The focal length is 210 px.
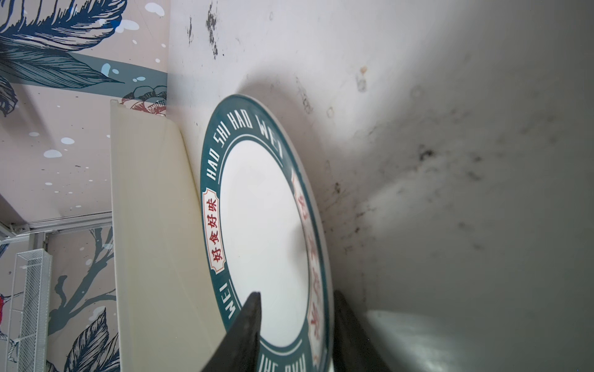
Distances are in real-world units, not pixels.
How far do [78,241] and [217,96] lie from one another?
924 millimetres

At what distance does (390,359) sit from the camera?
0.076 m

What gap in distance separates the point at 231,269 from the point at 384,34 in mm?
196

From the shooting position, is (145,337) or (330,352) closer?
(330,352)

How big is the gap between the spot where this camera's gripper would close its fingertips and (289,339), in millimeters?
42

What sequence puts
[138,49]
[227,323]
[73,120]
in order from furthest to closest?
[73,120]
[138,49]
[227,323]

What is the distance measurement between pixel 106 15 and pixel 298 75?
0.447 meters

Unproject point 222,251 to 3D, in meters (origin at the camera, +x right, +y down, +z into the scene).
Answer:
(-0.074, 0.065, 0.209)

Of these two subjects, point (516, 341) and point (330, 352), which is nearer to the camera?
point (516, 341)

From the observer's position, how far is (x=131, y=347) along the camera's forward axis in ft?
0.565

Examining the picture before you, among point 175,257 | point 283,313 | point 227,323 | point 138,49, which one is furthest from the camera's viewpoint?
point 138,49

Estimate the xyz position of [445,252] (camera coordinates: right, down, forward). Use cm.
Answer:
(4.2, 1.8, 5.9)

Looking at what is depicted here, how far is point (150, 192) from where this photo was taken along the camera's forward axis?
25.4 cm

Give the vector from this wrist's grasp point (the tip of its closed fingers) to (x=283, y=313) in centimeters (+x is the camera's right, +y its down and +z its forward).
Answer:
(-0.6, 2.2, 3.0)

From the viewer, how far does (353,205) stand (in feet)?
0.274

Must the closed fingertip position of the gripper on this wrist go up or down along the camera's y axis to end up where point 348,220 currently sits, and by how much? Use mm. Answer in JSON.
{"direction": "up", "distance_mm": 36}

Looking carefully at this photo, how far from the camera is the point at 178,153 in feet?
1.057

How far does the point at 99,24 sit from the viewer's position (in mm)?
350

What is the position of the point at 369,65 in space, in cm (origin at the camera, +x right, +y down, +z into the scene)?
(2.6, -3.8, 7.2)

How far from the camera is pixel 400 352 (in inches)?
2.85

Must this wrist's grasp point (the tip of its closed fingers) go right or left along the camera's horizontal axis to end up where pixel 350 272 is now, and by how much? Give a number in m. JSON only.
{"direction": "right", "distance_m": 0.024}

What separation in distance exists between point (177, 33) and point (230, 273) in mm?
350

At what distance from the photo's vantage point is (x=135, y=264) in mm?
203

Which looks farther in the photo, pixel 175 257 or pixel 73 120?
pixel 73 120

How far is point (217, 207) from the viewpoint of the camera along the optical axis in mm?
207

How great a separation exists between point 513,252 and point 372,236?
3.7 cm
